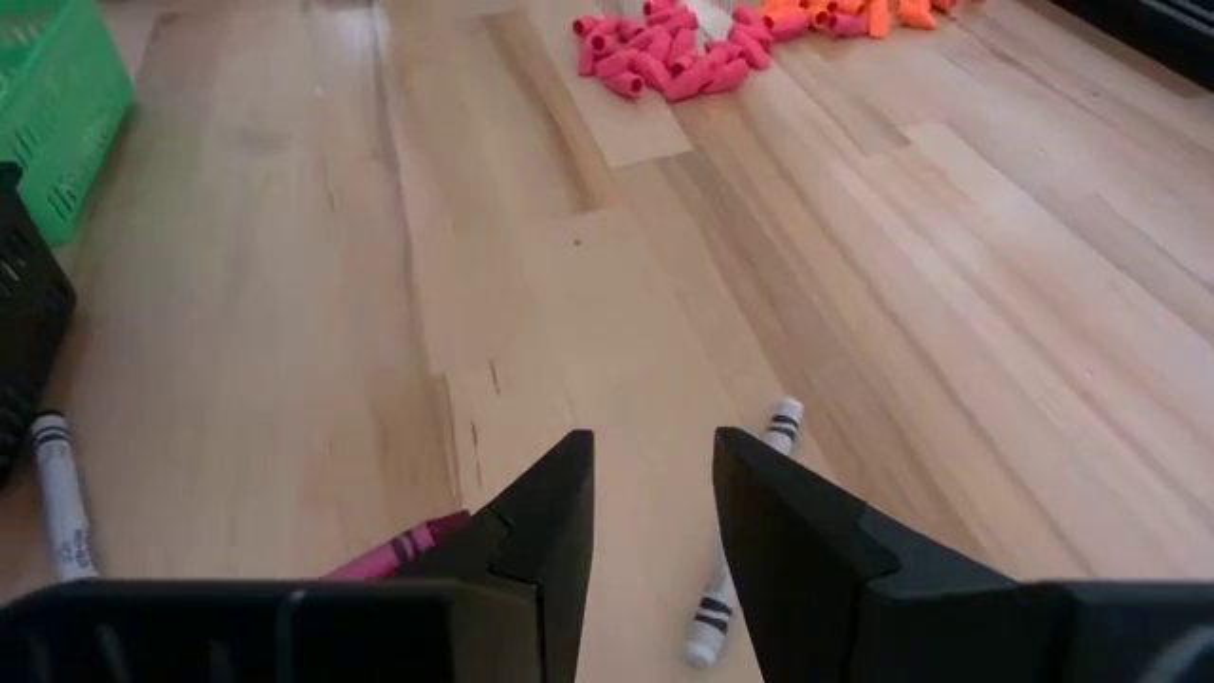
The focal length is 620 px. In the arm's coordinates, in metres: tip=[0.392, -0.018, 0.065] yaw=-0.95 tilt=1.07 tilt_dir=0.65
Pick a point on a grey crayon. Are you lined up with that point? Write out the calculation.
Grey crayon: at (710, 630)
Spot straight below the gripper: (655, 591)
Error right in the image ≈ 0.013 m
Error up in the image ≈ -0.011 m
Image right, in the arm's axes = (cos(yaw), sin(yaw)) = (cos(-0.95), sin(-0.95)) = (0.582, -0.813)
Image up, in the arm's axes = (-sin(yaw), cos(yaw)) = (0.813, 0.582)
Move = error right × image right + error up × image up = 0.013 × (0.582, -0.813) + (-0.011) × (0.813, 0.582) = (-0.001, -0.017) m
Target = tip + move = (0.392, -0.018) + (-0.001, -0.017) = (0.391, -0.035) m
Length of the move = √((-0.001)² + (-0.017)²) = 0.017 m
Lined up (within 0.02 m)? 0.017 < 0.02, so yes
